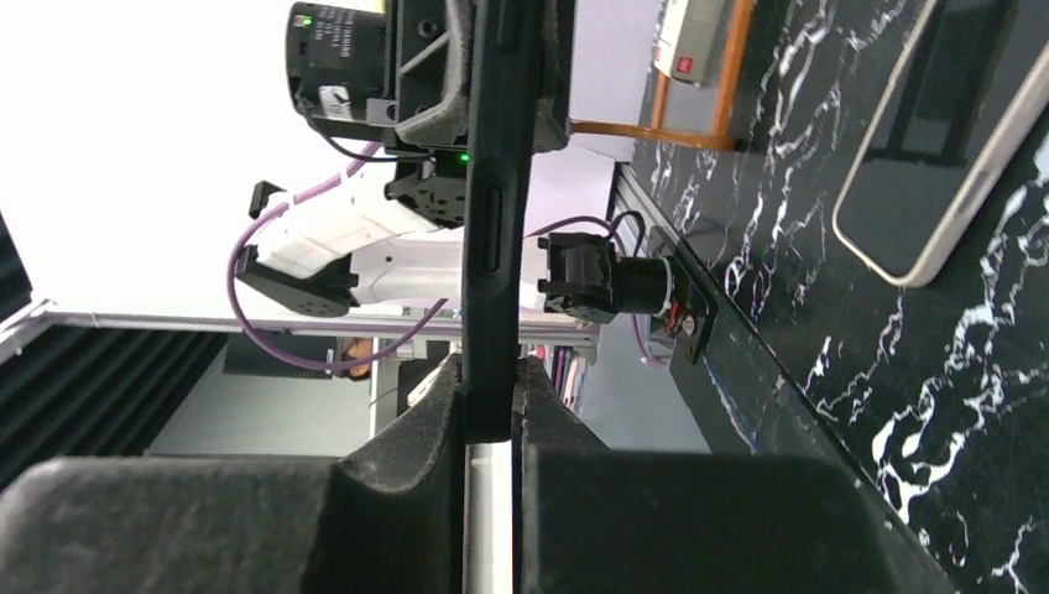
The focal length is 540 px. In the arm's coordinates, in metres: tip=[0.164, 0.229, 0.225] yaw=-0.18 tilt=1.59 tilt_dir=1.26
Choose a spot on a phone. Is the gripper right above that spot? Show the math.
Phone: at (966, 93)
Where the gripper would land: right of the picture
Gap right in the picture: about 0.050 m (measured in the arm's xy plane; from this camera angle, the point appears left of the landing spot)
Gap up in the picture: about 0.130 m
Picture right, in the arm's axes = (cos(yaw), sin(yaw)) = (cos(-0.18), sin(-0.18)) = (0.984, -0.179)
Picture up, in the arm's axes = (-sin(yaw), cos(yaw)) = (0.179, 0.984)
Move = gap right * picture right + gap up * picture up = 0.050 * (0.984, -0.179) + 0.130 * (0.179, 0.984) = (0.072, 0.119) m
Target = tip + move = (0.164, 0.229) + (0.072, 0.119) = (0.236, 0.348) m
Distance to move = sqrt(0.072^2 + 0.119^2) = 0.139 m
Lined up (within 0.02 m)? 0.139 >= 0.02, so no
